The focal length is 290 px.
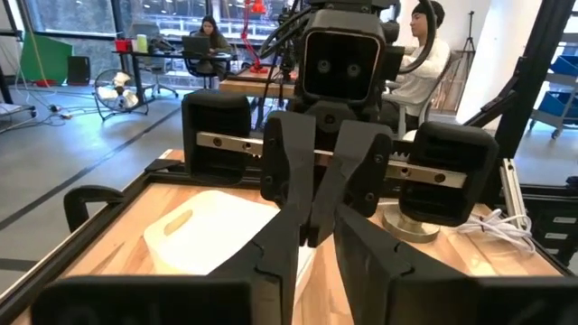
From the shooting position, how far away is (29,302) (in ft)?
1.125

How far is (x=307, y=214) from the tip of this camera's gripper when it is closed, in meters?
0.014

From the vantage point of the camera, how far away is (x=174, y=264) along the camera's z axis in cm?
34.1

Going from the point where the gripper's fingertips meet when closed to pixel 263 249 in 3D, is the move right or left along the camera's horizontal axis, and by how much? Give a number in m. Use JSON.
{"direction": "left", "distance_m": 0.017}

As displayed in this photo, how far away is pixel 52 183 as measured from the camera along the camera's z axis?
7.364 ft

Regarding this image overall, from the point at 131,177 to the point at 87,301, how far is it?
2681mm

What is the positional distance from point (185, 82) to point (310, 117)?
16.068 feet

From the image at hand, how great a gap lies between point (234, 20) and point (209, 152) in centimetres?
445.0

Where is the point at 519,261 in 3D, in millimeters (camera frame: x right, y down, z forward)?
(367, 154, 464)

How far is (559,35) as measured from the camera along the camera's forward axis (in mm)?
490

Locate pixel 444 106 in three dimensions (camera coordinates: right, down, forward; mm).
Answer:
(2411, -915, 4557)

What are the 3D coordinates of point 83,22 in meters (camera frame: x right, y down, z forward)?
(-3.041, -2.102, 4.243)

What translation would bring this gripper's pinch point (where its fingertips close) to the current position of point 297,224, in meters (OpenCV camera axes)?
(-0.008, -0.002, -0.023)

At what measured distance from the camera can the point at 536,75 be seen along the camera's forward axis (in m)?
0.516

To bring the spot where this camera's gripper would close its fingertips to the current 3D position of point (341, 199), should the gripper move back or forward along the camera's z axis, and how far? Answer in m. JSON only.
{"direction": "forward", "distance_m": 0.027}

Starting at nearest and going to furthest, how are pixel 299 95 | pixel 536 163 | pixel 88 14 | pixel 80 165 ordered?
1. pixel 299 95
2. pixel 80 165
3. pixel 536 163
4. pixel 88 14

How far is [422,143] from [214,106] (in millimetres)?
128

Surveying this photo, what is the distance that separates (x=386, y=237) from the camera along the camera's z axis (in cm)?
7.6

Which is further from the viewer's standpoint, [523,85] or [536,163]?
[536,163]

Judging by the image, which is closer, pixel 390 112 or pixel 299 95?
pixel 299 95

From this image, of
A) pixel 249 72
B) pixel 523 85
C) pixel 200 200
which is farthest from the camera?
pixel 249 72

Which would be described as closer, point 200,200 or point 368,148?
point 368,148

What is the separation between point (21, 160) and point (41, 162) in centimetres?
19.9

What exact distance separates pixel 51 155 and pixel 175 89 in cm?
227.1

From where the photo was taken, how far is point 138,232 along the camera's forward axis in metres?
0.475

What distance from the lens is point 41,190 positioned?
2.144 meters

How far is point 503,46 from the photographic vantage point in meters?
3.542
